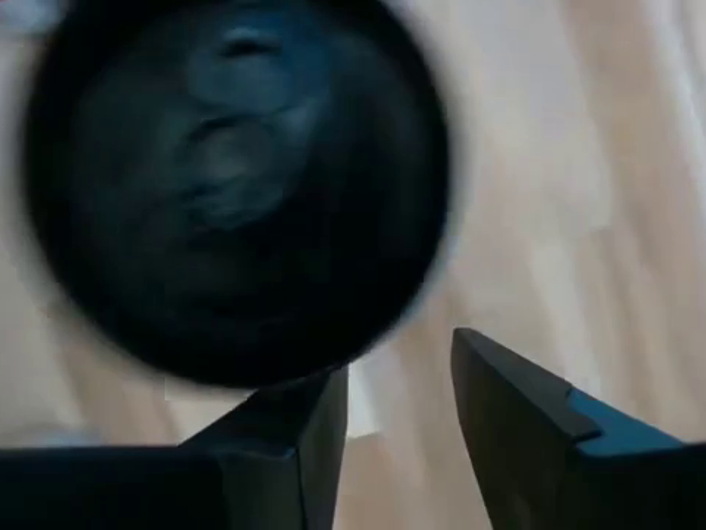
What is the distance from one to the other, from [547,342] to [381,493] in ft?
0.340

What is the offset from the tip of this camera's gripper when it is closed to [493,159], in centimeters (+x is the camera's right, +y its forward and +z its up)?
(4.9, 9.7, 6.4)

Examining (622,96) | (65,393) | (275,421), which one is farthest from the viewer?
(65,393)

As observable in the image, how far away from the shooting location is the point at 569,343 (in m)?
0.211

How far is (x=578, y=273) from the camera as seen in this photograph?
208mm

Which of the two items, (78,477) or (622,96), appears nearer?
(78,477)

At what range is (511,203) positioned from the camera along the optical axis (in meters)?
0.207

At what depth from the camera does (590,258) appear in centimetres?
20.7

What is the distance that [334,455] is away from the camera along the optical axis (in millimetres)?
82

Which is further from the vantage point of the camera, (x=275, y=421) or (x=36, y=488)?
(x=275, y=421)

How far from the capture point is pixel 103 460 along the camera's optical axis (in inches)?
1.36

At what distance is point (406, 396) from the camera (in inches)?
8.50

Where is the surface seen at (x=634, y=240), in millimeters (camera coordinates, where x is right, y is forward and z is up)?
(124, 206, 11)

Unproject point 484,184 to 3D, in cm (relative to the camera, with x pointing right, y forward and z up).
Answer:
(5.8, 20.7, 3.5)

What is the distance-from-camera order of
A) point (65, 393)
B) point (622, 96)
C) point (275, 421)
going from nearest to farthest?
1. point (275, 421)
2. point (622, 96)
3. point (65, 393)

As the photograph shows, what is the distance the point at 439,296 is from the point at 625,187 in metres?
0.094

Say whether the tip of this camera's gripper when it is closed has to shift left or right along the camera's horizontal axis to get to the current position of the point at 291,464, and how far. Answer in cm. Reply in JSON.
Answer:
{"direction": "left", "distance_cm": 1.9}

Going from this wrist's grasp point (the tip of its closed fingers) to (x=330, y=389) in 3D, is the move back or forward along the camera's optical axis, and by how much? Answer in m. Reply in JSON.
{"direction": "back", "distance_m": 0.034}

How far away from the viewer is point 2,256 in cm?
22.0

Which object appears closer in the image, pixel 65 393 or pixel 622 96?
pixel 622 96

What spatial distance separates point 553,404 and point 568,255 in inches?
6.18

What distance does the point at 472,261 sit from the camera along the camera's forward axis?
0.689 feet

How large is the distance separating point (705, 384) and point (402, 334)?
13.8 centimetres

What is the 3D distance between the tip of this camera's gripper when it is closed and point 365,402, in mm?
117

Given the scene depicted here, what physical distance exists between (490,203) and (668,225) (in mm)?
79

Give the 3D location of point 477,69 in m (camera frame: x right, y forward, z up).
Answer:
(0.054, 0.204, 0.084)

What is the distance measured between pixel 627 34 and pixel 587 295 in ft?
0.371
